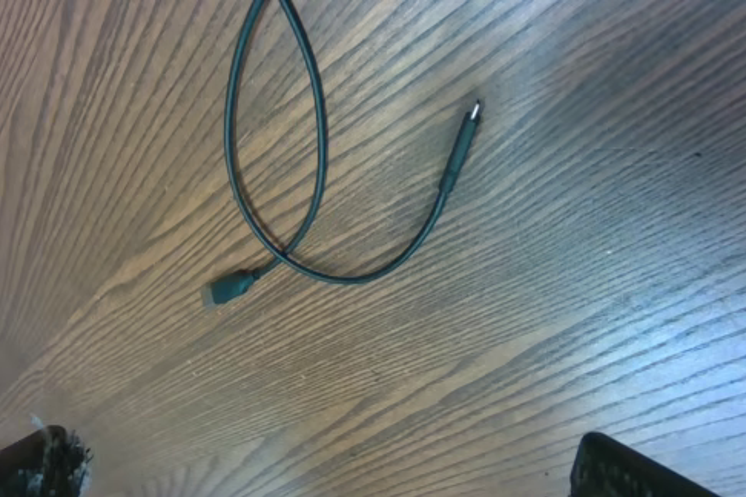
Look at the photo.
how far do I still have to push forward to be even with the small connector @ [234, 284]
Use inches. About 8.3 in.
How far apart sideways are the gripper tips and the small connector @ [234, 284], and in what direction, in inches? Estimate: 2.5 in left.
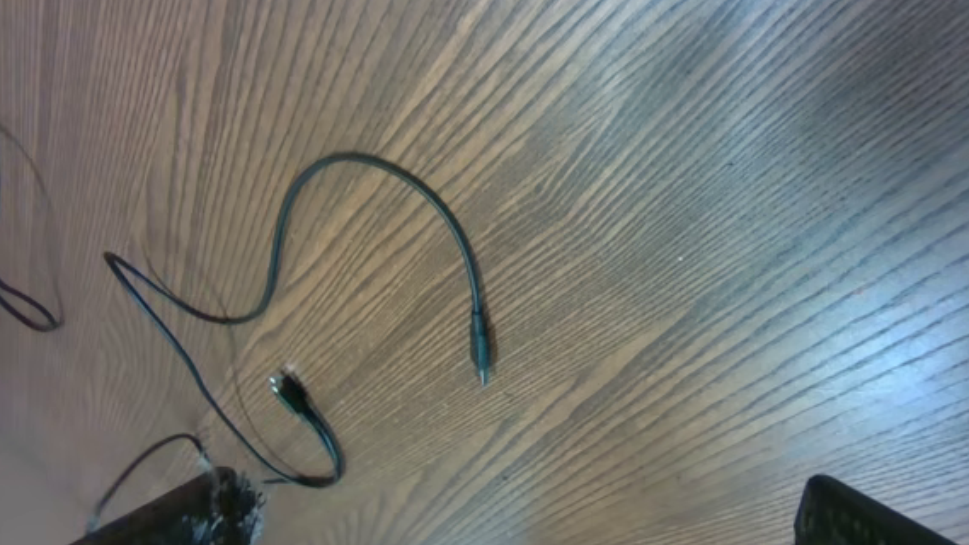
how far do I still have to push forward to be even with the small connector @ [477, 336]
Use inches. About 8.4 in.
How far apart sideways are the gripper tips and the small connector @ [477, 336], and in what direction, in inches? Estimate: 1.3 in left.
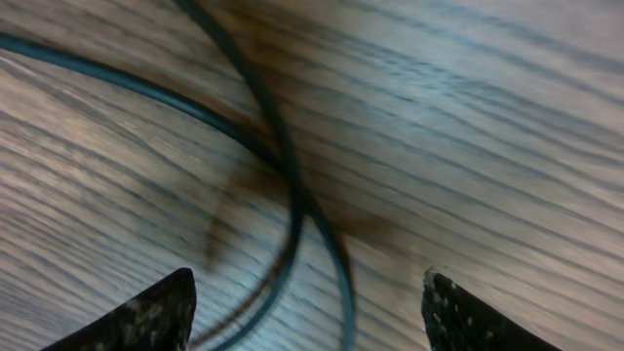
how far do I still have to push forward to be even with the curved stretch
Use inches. About 1.0 in.
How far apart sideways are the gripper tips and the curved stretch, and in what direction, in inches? Estimate: 3.2 in left.
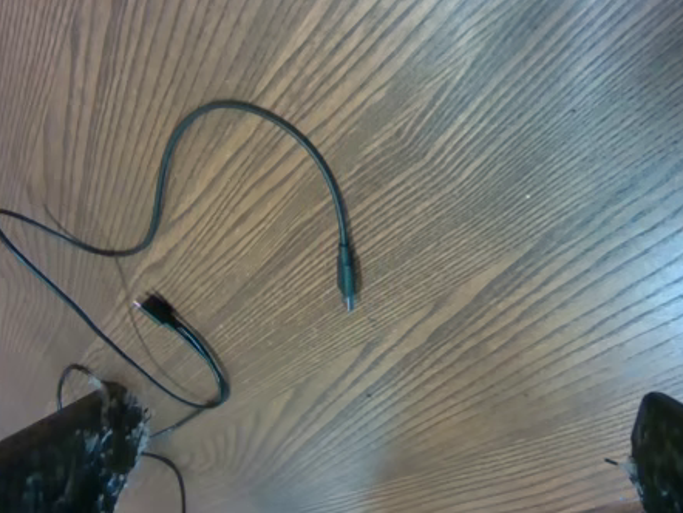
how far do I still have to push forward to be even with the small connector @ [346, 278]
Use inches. About 8.4 in.
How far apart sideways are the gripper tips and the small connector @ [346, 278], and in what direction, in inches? Estimate: 1.2 in left.
